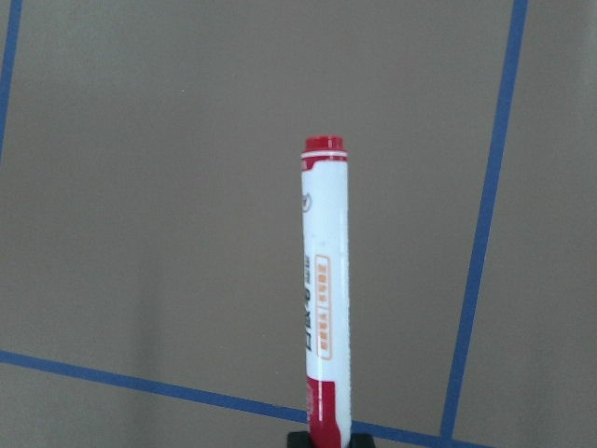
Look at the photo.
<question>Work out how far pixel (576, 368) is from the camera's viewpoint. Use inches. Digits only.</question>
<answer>12.9</answer>
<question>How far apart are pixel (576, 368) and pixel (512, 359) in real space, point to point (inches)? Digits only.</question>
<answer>1.9</answer>
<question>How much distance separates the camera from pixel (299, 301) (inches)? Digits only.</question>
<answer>13.5</answer>
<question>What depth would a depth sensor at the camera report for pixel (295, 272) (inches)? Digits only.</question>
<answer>13.5</answer>
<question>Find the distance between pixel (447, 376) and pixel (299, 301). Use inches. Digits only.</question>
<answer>5.0</answer>
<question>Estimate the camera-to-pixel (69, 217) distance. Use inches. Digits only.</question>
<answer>14.0</answer>
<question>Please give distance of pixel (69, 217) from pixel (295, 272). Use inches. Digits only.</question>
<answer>7.5</answer>
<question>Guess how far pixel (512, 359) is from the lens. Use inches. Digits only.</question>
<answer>13.0</answer>
